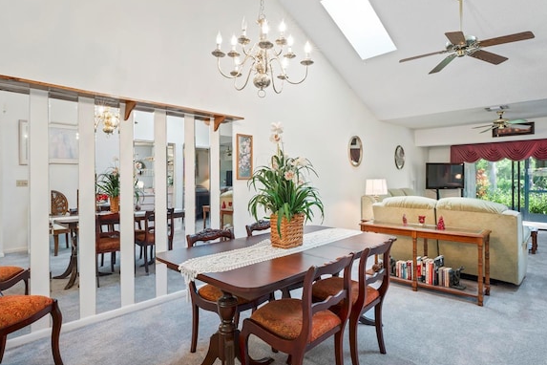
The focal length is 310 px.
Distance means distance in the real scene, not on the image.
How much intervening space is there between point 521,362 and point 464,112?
4.94 meters

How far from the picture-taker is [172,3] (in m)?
3.22

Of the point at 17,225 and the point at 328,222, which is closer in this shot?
the point at 17,225

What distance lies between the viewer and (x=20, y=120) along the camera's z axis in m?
2.45

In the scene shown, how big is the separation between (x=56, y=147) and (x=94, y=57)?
2.74 feet

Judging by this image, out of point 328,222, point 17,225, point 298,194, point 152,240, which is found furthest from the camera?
point 328,222

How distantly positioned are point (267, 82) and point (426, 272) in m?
2.64

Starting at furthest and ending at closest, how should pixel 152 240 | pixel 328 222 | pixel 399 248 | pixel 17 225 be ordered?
pixel 328 222 → pixel 399 248 → pixel 152 240 → pixel 17 225

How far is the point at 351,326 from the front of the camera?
6.20ft

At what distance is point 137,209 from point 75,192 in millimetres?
533

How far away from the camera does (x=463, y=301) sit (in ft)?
9.79

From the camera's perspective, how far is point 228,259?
1.87m

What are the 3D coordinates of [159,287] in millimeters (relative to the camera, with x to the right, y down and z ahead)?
(-1145, 1057, 3157)

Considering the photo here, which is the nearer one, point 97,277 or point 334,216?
point 97,277

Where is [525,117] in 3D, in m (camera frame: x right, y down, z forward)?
(5.16, -1.34, 6.17)

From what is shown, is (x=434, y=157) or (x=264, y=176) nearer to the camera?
(x=264, y=176)

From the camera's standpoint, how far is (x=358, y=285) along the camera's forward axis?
1998 mm

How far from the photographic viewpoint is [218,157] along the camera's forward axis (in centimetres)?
358

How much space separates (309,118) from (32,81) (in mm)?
3377

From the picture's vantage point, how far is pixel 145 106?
301 centimetres

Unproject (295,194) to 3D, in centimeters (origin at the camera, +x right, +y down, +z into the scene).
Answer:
(15, 8, 208)

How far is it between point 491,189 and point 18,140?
30.5 feet

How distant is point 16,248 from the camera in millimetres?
2450
